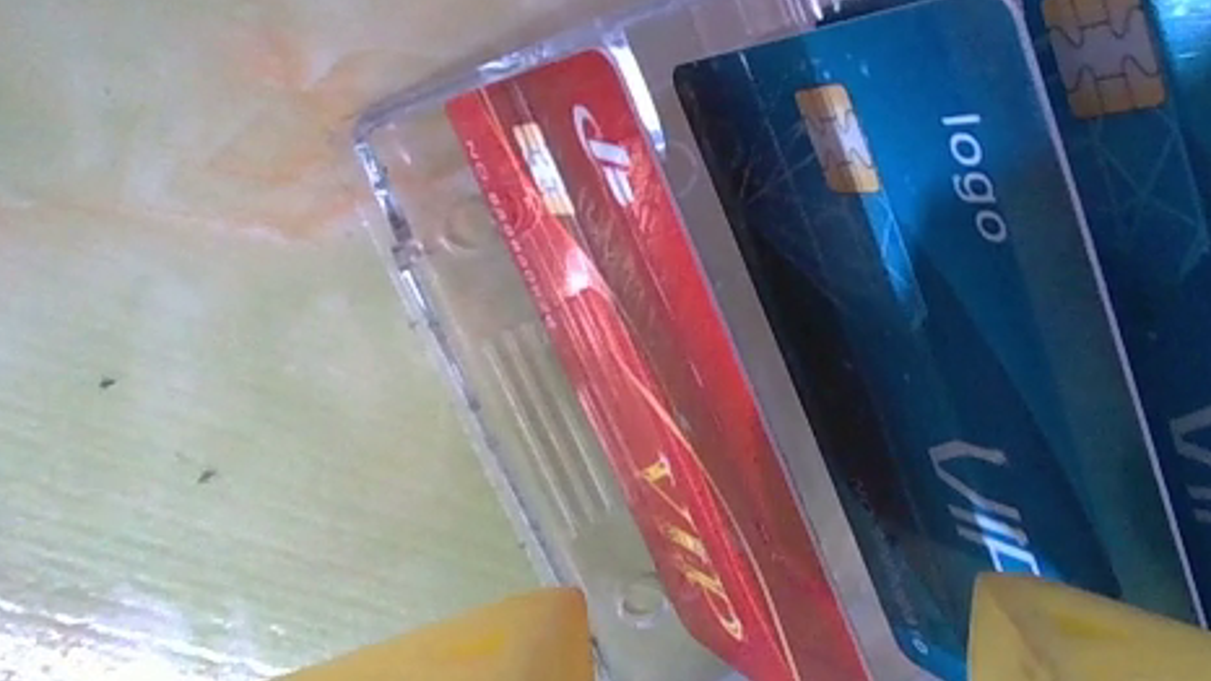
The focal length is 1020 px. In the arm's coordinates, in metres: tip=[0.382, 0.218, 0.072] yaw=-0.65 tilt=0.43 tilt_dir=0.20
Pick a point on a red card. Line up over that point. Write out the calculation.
Red card: at (554, 139)
Going straight down, the gripper lands at: (733, 553)
Gap right in the image ≈ -0.017 m
Gap up in the image ≈ 0.045 m
Image right, in the arm's axes = (cos(yaw), sin(yaw)) = (cos(-0.65), sin(-0.65)) = (0.796, -0.605)
Image up, in the arm's axes = (-sin(yaw), cos(yaw)) = (0.605, 0.796)
Move = gap right * image right + gap up * image up = -0.017 * (0.796, -0.605) + 0.045 * (0.605, 0.796) = (0.014, 0.046) m
Target = tip + move = (0.382, 0.218) + (0.014, 0.046) = (0.396, 0.264) m
Distance to move = sqrt(0.014^2 + 0.046^2) = 0.048 m
Lined up to begin with (within 0.02 m)? 0.048 >= 0.02, so no
